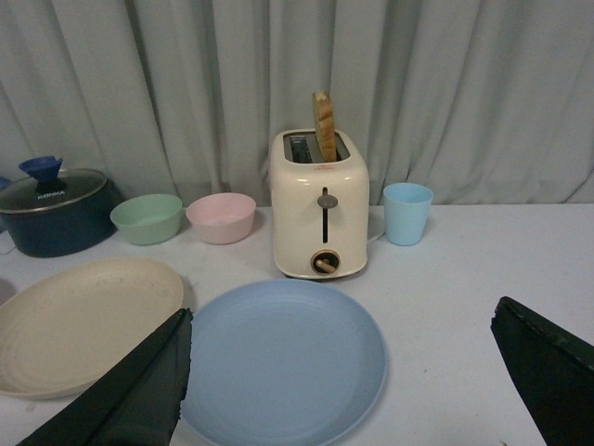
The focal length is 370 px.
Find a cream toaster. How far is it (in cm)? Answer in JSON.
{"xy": [320, 197], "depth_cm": 44.5}
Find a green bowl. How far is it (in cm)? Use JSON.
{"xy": [145, 213], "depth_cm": 66.7}
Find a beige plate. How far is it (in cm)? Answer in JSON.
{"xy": [69, 327], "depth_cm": 44.9}
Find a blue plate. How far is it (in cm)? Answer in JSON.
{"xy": [290, 367], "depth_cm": 39.2}
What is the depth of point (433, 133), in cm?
60.9
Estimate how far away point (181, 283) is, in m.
0.483
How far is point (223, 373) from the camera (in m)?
0.384
